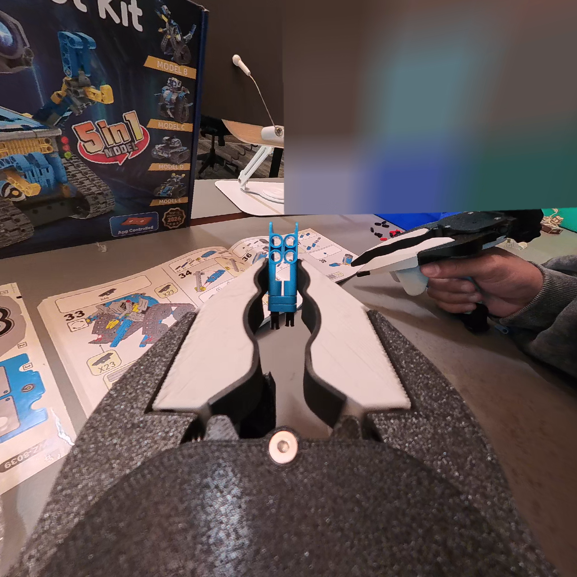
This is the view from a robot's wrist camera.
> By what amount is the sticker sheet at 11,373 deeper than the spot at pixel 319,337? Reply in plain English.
With the spot at pixel 319,337 set to zero depth, the sticker sheet at 11,373 sits at 77 millimetres.
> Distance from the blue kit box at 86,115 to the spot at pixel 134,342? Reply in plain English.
A straight line from the spot at pixel 134,342 to the blue kit box at 86,115 would be 193 millimetres long.
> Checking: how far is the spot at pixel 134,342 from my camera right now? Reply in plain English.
Along the camera's viewing axis, the spot at pixel 134,342 is 196 millimetres out.
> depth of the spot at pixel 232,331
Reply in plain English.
In camera coordinates, the spot at pixel 232,331 has a depth of 85 millimetres.
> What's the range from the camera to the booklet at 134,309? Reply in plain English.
The estimated depth of the booklet at 134,309 from the camera is 219 millimetres.
